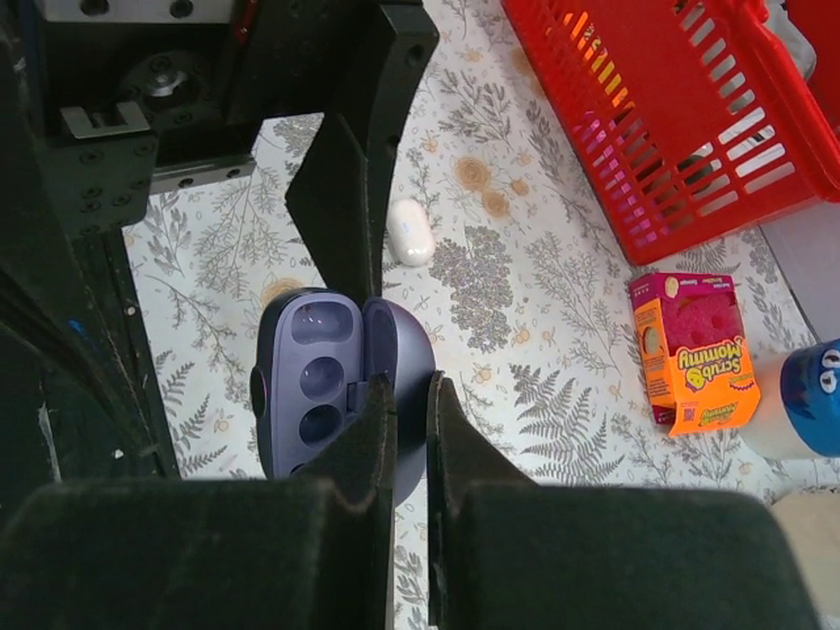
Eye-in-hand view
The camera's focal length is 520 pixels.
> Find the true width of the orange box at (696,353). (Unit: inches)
4.3 in
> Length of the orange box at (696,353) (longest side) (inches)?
6.3 in
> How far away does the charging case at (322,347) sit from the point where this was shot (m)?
0.145 m
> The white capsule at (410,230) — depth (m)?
0.476 m
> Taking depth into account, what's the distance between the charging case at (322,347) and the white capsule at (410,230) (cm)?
34.3 cm
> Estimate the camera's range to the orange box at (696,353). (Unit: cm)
50.9 cm
